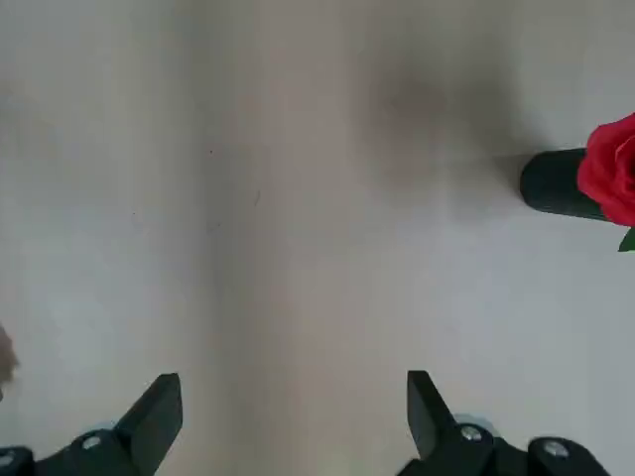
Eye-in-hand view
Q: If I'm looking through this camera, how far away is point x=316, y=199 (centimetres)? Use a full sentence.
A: In this image, the depth of point x=316, y=199 is roughly 60.2 centimeters.
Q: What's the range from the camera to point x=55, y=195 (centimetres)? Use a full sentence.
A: Point x=55, y=195 sits 58.6 centimeters from the camera.
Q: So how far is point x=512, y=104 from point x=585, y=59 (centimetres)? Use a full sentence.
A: The real-world distance between point x=512, y=104 and point x=585, y=59 is approximately 12.7 centimeters.
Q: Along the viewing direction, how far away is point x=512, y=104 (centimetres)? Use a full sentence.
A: In this image, the depth of point x=512, y=104 is roughly 58.9 centimeters.
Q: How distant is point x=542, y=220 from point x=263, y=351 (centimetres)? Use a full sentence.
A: Going straight from point x=263, y=351 to point x=542, y=220 covers 50.5 centimeters.
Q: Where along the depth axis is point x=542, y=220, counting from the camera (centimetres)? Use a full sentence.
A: The camera is separated from point x=542, y=220 by 62.1 centimeters.
